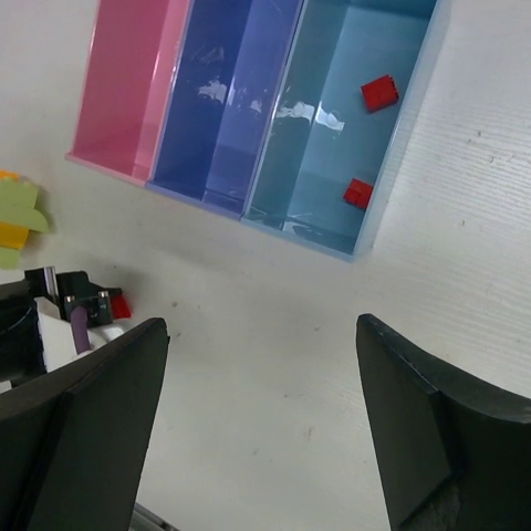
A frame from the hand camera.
Tell the distance of the fingers tips to the pink bin seen at <135, 49>. Report lengths in cm. Use a full sentence. The Euclidean distance from the gripper fingertips to the pink bin seen at <135, 49> is 28.6 cm.
Looking at the gripper, is the red lego seen at <381, 94> off to its left or its right? Use a full sentence. Aligning the TCP with the red lego seen at <381, 94> requires a shift to the right.
gripper pushed 30 cm where it points... still short of the red lego seen at <381, 94>? no
